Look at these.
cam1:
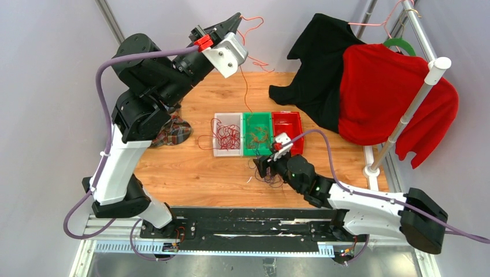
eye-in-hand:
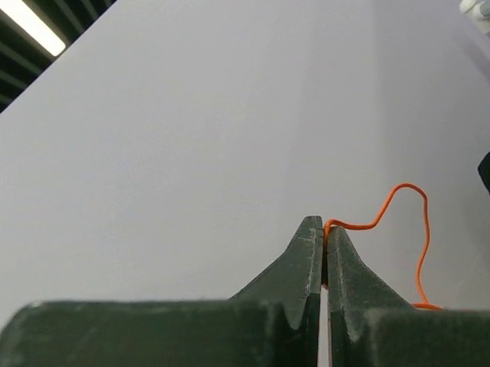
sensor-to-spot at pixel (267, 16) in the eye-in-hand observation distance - 66.8 cm.
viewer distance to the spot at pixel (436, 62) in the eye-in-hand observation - 70.5 cm.
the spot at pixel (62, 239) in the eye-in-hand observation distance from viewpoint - 63.9 cm.
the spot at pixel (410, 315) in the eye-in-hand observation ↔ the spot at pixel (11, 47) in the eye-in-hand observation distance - 331.8 cm.
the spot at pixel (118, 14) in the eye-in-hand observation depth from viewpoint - 64.1 cm.
